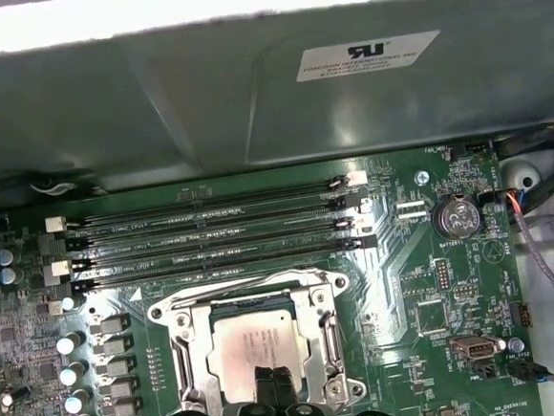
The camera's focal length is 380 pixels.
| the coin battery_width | 0.9 inches |
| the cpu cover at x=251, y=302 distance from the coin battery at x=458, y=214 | 4.5 inches |
